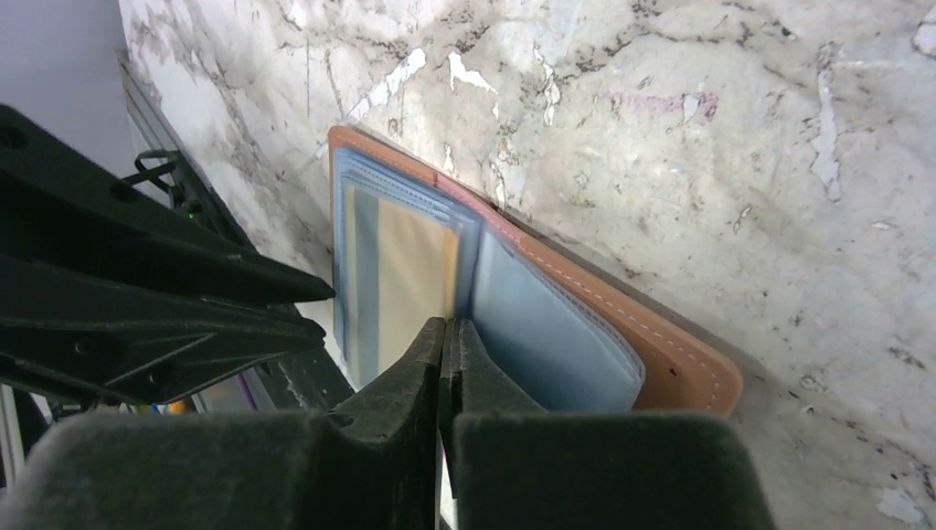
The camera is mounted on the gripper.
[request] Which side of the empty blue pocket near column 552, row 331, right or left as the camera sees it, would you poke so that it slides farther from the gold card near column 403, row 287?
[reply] Left.
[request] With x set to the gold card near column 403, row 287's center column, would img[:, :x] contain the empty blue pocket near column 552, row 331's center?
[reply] No.
